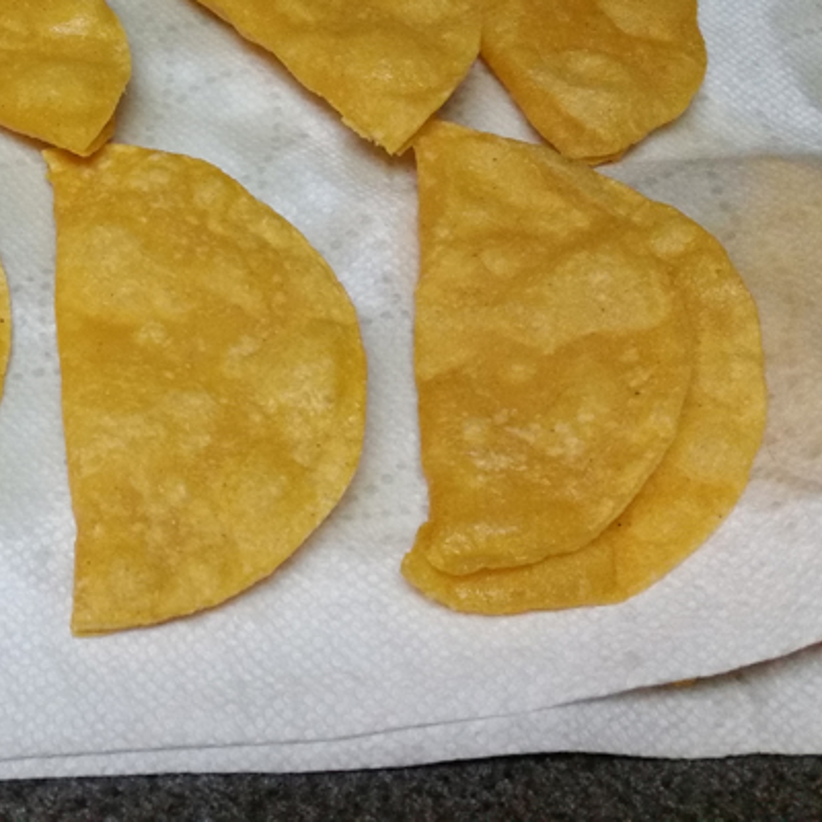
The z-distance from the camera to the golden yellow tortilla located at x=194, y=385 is 652 mm.
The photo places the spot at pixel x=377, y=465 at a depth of 661 mm.
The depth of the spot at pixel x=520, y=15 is 746 mm.
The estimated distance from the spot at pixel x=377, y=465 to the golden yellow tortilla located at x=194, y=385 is 61 mm.
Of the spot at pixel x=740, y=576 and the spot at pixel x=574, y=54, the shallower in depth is the spot at pixel x=740, y=576.
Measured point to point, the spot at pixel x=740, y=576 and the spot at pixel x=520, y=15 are 218 mm apart.
